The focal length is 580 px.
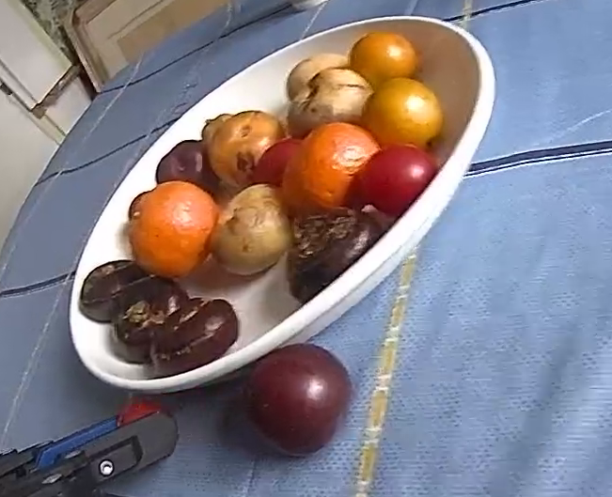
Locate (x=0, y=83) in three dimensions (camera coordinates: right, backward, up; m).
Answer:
(-0.874, -1.428, 0.498)

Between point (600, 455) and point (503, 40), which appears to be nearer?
point (600, 455)

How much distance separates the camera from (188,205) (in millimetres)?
270

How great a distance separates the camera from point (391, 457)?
188mm

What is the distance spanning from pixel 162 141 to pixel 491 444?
312 mm

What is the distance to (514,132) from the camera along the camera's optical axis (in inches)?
10.22

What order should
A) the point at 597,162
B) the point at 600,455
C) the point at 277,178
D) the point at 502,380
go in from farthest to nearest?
the point at 277,178, the point at 597,162, the point at 502,380, the point at 600,455

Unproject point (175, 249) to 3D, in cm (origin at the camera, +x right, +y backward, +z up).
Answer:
(-6.1, -26.7, 0.1)

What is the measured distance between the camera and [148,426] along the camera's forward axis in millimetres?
220

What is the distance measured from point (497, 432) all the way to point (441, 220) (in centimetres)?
10.4

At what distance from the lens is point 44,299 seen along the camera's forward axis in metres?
0.454

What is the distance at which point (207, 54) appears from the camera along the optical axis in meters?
0.617

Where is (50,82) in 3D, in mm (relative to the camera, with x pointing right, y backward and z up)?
(-774, -1564, 518)

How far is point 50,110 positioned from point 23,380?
1387mm

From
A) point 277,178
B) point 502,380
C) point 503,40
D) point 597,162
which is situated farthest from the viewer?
point 503,40

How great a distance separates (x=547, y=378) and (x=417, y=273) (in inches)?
2.99

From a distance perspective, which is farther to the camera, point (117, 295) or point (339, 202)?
point (117, 295)

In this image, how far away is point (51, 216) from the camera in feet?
1.832

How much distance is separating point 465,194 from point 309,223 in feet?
0.231

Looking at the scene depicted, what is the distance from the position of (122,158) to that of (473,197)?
0.396 m

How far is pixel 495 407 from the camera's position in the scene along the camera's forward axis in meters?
0.178

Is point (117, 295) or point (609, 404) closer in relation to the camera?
point (609, 404)

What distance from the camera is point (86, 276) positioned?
1.041ft
